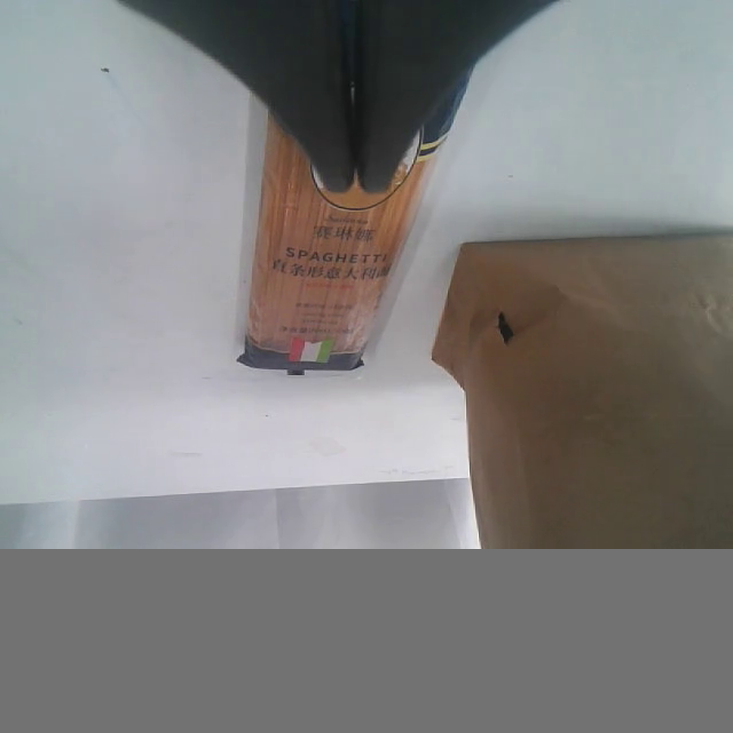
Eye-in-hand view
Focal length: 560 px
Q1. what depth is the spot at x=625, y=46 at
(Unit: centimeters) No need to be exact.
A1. about 27 centimetres

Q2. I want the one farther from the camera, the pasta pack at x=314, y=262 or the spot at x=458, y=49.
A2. the pasta pack at x=314, y=262

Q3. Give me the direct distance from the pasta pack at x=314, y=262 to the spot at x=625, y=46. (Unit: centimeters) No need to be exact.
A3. about 19 centimetres

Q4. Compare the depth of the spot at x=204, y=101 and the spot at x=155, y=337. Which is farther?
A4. the spot at x=155, y=337

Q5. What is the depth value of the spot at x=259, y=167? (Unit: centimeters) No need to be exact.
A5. about 30 centimetres

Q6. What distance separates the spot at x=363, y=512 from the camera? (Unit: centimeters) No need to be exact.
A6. about 77 centimetres

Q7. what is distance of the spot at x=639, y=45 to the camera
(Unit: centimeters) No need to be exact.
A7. about 27 centimetres

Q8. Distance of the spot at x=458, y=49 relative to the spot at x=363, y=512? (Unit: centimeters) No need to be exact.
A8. about 78 centimetres

